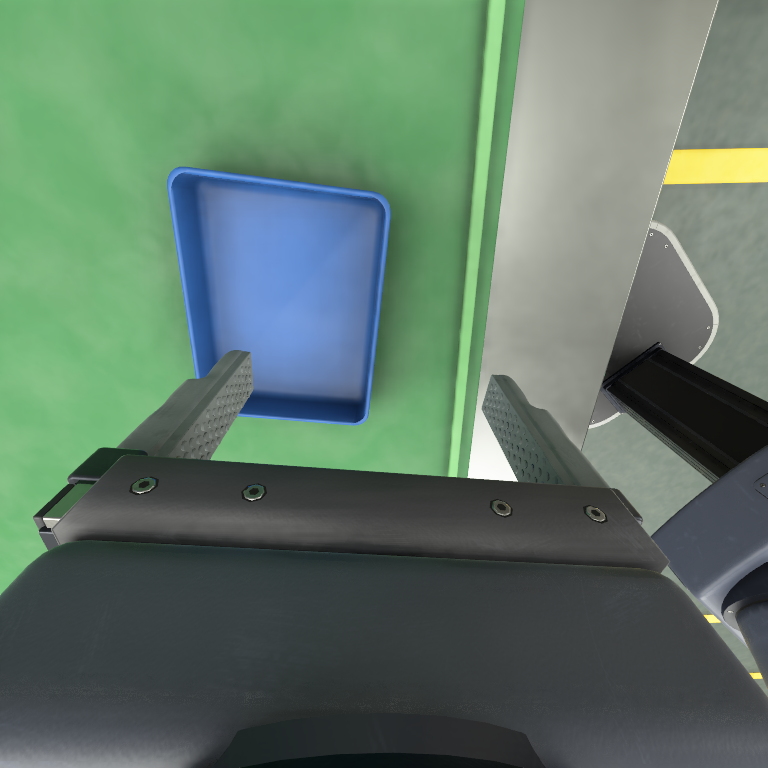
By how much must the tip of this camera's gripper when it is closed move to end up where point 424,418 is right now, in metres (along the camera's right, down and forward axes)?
(0.037, 0.028, 0.104)

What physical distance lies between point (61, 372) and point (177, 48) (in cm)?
21.4

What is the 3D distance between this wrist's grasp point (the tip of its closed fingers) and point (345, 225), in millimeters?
100

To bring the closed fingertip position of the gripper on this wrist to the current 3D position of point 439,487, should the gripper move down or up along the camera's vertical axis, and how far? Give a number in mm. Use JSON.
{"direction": "down", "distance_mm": 24}

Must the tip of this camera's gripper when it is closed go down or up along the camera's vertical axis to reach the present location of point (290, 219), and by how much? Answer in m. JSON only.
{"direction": "up", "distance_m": 0.094}

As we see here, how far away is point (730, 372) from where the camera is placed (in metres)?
1.24

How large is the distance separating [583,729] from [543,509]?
0.04 meters

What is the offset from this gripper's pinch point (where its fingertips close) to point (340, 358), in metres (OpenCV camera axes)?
(-0.025, -0.017, 0.076)

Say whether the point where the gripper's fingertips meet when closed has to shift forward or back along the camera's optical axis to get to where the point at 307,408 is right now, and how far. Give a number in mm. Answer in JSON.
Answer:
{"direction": "forward", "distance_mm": 77}

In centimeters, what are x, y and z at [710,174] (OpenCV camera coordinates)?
(89.4, -57.4, 94.2)

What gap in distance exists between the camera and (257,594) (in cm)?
5.0

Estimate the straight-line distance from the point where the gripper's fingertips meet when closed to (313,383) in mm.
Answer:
95

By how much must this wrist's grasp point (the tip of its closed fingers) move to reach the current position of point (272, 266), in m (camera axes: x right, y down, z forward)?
(-0.063, -0.071, 0.047)

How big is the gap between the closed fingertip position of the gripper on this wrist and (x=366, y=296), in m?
0.08

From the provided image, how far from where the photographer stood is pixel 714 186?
962 millimetres

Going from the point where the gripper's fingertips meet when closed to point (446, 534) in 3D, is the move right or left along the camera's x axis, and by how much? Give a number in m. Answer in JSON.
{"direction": "right", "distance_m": 0.017}

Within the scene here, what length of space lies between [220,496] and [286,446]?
217mm

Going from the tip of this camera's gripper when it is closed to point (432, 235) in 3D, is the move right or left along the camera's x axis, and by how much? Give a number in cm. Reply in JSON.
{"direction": "right", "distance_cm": 3.5}

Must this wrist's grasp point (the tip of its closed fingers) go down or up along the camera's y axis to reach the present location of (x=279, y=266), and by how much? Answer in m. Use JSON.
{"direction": "up", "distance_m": 0.071}

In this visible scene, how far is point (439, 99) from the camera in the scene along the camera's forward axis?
0.583 feet
